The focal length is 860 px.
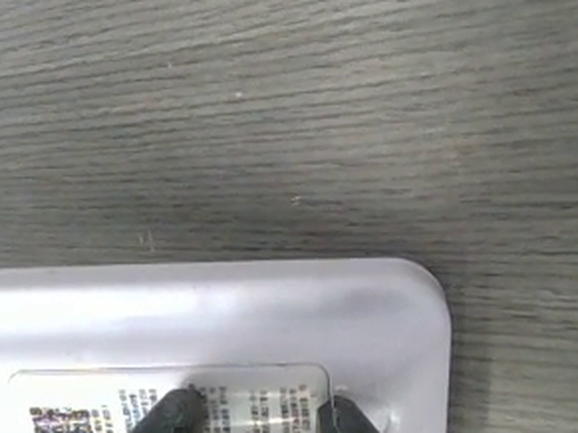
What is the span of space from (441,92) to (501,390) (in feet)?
0.18

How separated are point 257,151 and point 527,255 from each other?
0.189ft

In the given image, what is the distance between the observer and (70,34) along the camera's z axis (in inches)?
7.70

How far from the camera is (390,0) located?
0.495 ft

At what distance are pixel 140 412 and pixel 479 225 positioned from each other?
68mm

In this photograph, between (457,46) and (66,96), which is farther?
(66,96)

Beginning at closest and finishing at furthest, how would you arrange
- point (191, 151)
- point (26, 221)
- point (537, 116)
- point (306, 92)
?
1. point (537, 116)
2. point (306, 92)
3. point (191, 151)
4. point (26, 221)

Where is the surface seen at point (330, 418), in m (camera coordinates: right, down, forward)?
(0.006, 0.030, 0.128)

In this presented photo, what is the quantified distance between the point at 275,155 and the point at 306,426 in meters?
0.06

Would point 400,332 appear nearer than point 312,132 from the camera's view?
Yes

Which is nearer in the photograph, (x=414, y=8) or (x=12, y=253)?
(x=414, y=8)

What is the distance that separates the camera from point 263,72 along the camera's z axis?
0.17 metres

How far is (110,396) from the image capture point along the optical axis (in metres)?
0.15

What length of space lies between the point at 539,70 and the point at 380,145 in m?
0.03

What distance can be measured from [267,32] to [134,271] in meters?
0.05

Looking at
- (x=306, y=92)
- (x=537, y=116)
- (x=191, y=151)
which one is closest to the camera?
(x=537, y=116)

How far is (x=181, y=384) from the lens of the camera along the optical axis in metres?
0.15

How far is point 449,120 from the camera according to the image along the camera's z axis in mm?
150

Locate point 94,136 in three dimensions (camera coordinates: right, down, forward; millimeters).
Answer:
(-45, -18, 201)

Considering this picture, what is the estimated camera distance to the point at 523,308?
0.15 metres

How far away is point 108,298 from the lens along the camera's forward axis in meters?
0.15

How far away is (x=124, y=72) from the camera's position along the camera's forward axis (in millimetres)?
190

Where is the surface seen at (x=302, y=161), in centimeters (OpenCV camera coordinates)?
(0.3, -1.0, 17.0)
